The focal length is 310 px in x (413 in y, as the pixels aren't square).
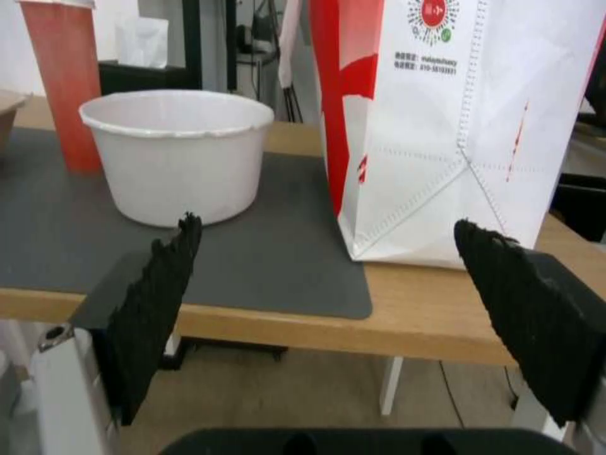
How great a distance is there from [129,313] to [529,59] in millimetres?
341

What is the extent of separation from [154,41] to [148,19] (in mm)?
39

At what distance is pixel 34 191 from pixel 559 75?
0.617 metres

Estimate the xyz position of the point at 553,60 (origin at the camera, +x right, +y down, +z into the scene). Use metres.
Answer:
(0.224, -0.113, 0.273)

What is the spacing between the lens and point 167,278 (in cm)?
9.7

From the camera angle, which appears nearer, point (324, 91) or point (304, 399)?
point (324, 91)

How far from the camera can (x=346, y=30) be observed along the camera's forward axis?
0.956ft

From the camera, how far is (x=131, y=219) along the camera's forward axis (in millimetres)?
377

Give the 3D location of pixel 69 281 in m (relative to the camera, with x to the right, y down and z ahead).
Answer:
(-0.219, 0.038, 0.282)

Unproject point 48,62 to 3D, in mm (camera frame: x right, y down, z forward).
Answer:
(-345, -168, 410)

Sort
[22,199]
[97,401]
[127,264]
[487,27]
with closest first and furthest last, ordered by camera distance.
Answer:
[97,401], [127,264], [487,27], [22,199]

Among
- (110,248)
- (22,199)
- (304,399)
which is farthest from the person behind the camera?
(304,399)

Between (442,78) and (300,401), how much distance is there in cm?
109.0

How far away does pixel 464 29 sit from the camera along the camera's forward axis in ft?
0.874

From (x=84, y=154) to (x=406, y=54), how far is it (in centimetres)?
46.7

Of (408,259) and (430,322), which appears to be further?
(408,259)

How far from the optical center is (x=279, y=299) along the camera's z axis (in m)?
0.282

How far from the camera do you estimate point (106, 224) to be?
365mm

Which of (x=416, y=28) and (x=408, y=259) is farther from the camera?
(x=408, y=259)

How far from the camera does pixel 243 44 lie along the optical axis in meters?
2.001

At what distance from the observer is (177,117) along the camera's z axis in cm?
49.7

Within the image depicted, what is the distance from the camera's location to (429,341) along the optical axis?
26.8cm

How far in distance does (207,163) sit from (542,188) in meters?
0.352
